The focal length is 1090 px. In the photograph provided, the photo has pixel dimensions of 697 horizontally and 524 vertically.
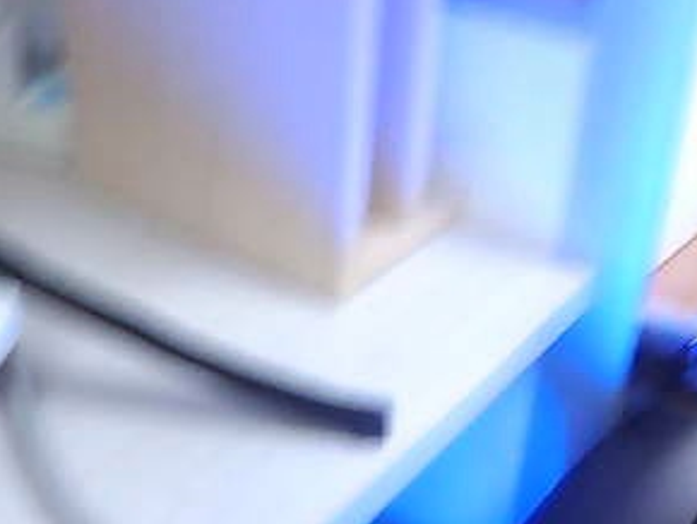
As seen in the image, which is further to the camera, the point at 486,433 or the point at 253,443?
the point at 486,433

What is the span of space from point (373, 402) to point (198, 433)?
0.255ft

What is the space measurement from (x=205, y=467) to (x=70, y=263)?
18.0cm

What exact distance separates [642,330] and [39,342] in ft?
1.166

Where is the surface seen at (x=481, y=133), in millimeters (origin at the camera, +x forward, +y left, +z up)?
(625, -77, 74)

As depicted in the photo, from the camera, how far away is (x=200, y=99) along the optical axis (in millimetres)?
580

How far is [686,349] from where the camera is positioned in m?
0.663

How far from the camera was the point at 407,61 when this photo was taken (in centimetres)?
56.5

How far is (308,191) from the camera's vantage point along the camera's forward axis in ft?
1.819

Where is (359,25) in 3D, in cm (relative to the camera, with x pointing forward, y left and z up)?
(49.9, -0.5, 10.7)

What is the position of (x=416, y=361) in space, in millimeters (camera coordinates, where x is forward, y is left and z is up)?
(533, -34, -49)

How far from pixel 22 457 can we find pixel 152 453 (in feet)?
0.171

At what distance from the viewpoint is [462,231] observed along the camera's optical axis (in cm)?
64.5

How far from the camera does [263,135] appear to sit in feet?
1.839

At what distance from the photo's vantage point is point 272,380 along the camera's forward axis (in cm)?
48.2

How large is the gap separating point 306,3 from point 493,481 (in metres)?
0.370

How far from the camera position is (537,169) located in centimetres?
61.3

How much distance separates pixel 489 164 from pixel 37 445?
0.302 meters

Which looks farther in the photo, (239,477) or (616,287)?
(616,287)

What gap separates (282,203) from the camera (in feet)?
1.866
